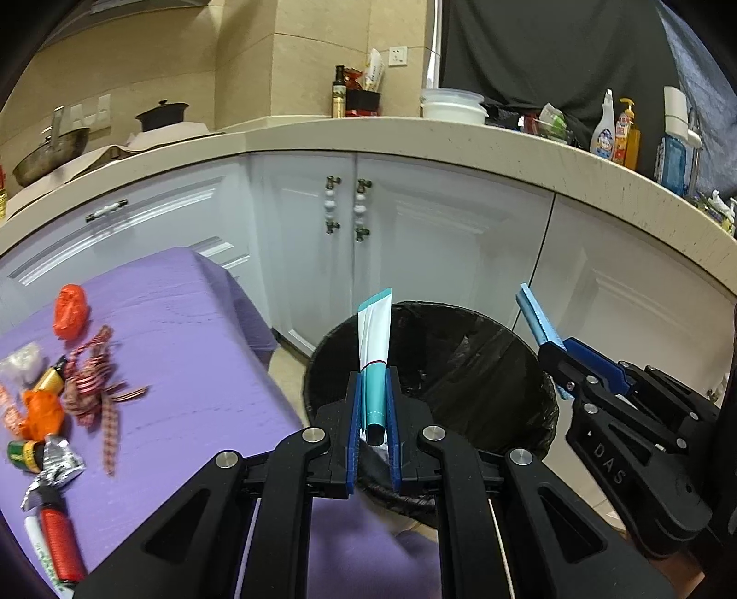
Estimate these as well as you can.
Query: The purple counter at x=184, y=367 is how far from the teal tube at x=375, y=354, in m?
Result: Around 0.152 m, point to point.
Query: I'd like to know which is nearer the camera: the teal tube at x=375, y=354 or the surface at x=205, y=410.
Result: The teal tube at x=375, y=354 is closer.
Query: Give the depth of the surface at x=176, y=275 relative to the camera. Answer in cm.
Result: Looks like 28.7 cm.
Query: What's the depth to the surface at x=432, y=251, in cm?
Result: Roughly 45.6 cm from the viewpoint.
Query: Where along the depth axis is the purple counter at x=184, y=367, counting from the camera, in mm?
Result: Roughly 175 mm from the viewpoint.
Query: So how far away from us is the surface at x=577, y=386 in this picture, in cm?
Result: 11.1 cm, roughly.
